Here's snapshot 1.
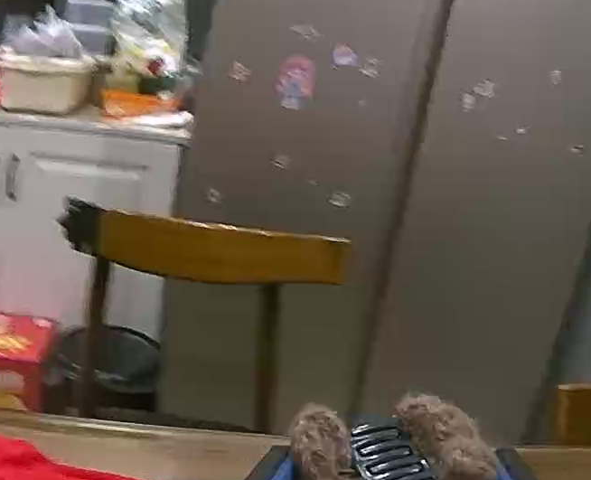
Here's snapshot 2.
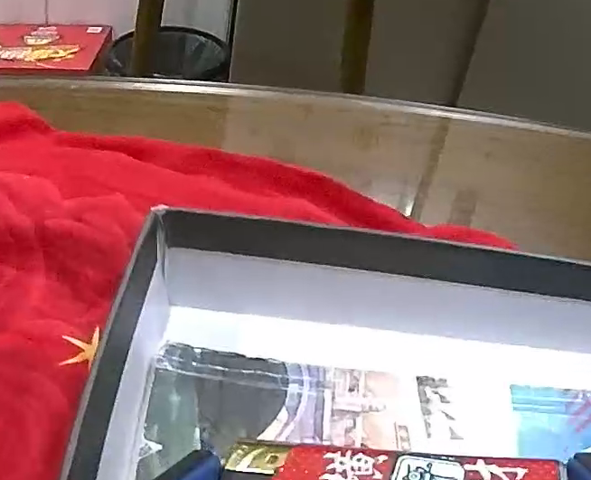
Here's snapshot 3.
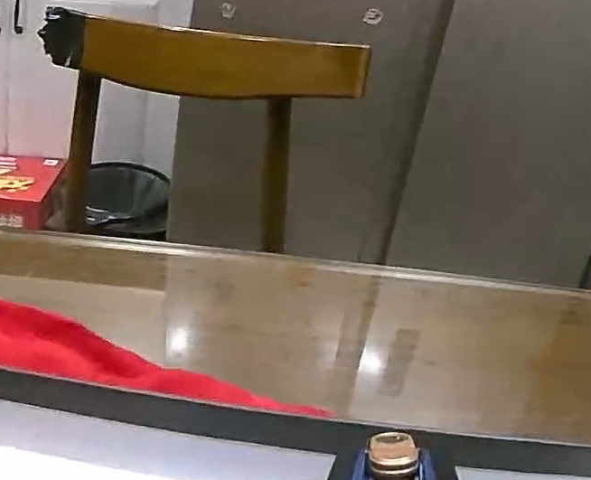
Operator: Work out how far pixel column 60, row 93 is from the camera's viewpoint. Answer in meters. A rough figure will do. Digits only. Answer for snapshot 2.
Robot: 0.4
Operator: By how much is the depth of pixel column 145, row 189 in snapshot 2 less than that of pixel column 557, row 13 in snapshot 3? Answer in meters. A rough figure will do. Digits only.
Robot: 0.9
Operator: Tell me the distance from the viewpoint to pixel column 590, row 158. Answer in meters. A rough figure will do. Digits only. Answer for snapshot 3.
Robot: 1.3
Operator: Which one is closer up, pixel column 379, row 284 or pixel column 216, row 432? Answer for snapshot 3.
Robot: pixel column 216, row 432
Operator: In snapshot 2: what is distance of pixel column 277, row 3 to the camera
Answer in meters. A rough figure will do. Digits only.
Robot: 1.2
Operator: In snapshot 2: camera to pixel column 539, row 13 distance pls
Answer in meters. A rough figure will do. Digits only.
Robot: 1.2
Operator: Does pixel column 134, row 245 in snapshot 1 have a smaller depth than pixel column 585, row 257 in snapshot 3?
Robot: yes
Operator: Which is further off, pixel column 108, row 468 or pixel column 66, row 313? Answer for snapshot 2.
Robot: pixel column 66, row 313
